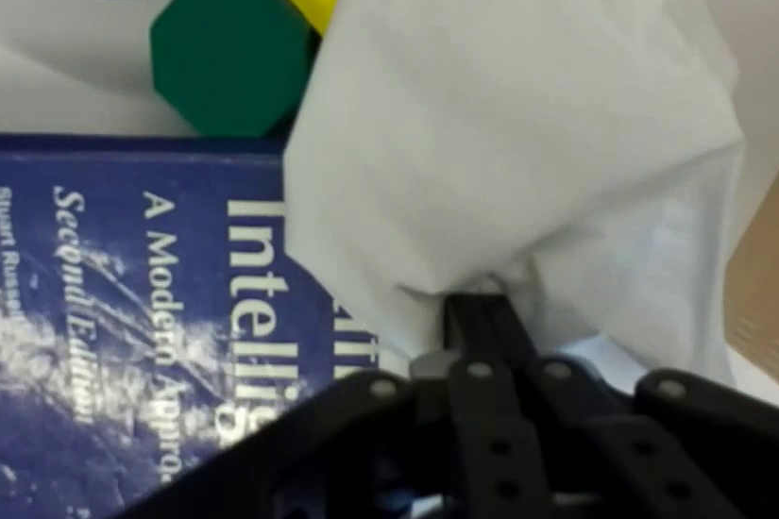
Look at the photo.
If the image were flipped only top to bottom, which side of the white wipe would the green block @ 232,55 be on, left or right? left
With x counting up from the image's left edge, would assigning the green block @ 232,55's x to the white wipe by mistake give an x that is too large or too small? too small
